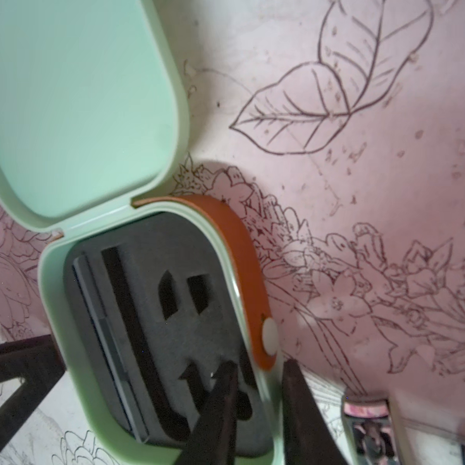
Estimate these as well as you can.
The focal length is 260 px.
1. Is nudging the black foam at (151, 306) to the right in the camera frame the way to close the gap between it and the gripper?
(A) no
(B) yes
(B)
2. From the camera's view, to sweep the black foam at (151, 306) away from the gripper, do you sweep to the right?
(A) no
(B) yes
(A)
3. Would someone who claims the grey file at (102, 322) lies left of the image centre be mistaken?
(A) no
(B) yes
(A)
